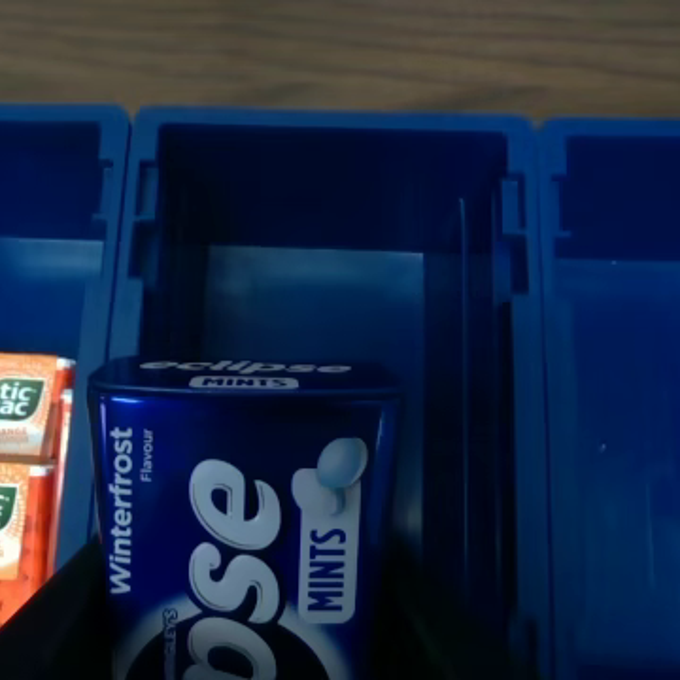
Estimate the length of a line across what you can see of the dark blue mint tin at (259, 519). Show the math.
Physical size ≈ 3.2 cm
Endpoints: (99, 519), (386, 519)
Size in pixels = 386 - 99 = 287 px
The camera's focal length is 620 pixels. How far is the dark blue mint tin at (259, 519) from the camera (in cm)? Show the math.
Distance = focal length · physical size / size in pixels = 620 · 3.2 / 287 = 6.9 cm
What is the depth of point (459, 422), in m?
0.174
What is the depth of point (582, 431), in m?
0.209
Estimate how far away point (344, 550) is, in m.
0.066
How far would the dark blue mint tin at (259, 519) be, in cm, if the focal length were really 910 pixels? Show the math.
Distance = focal length · physical size / size in pixels = 910 · 3.2 / 287 = 10.1 cm
